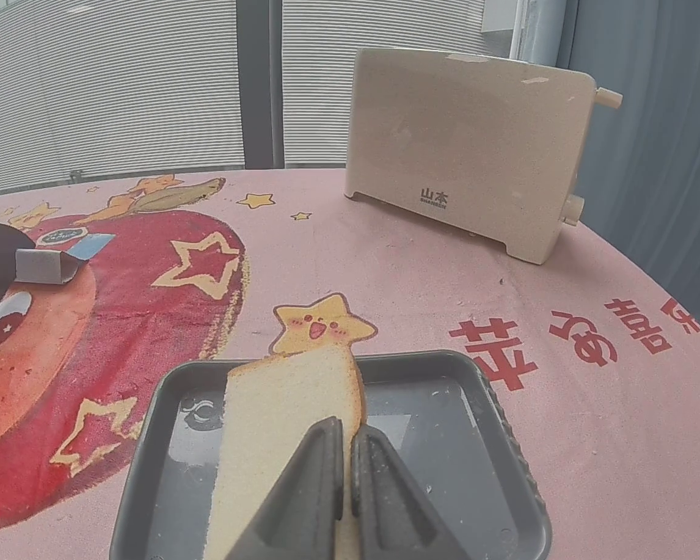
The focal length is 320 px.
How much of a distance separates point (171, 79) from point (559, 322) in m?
0.911

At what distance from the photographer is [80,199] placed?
1.105ft

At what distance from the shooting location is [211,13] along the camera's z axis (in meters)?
0.567

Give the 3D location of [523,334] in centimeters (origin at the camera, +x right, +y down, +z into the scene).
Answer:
(11.2, 3.6, 19.0)

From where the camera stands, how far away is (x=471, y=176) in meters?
0.254

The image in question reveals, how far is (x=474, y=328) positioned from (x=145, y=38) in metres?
0.925

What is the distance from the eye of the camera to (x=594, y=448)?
0.412 ft

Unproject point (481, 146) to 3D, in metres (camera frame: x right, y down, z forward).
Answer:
(0.108, -0.109, 0.238)

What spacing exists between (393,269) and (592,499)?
0.190m

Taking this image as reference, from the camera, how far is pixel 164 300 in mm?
197

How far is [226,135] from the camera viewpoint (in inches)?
29.88

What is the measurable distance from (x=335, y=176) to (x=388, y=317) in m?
0.267

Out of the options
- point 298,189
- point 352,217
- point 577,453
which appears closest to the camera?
point 577,453

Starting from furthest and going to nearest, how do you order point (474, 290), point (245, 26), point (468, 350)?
point (245, 26) > point (474, 290) > point (468, 350)

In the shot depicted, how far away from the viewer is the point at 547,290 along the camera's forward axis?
0.229 metres

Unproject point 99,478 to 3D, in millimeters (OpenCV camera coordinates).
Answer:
(-108, 87, 103)

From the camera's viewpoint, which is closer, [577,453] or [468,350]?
[577,453]

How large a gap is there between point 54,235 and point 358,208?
33.1 centimetres

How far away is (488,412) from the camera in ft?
0.447

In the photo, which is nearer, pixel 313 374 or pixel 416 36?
pixel 313 374

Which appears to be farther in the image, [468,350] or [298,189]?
[298,189]

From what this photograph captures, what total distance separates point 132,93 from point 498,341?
3.113 feet

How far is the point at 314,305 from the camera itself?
20.6 centimetres
